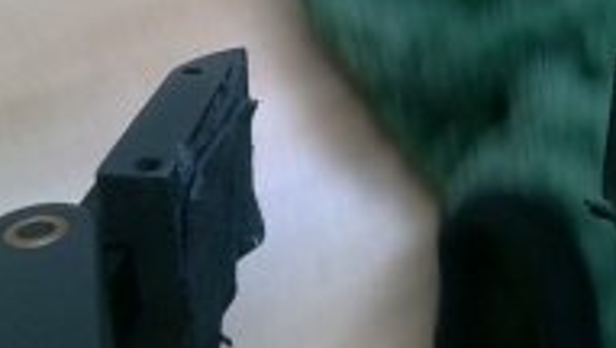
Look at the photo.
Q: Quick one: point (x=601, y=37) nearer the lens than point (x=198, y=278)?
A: No
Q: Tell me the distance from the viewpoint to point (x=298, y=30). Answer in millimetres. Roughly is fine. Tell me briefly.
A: 153mm from the camera.
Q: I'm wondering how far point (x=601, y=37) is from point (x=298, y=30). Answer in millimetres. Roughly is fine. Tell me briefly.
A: 64mm or so.
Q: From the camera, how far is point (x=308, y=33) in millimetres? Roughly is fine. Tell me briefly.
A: 154mm, roughly.
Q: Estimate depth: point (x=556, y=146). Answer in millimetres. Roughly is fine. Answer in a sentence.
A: The camera is 119mm from point (x=556, y=146).
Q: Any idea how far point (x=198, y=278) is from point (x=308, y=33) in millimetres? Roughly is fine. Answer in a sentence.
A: That's roughly 88mm.
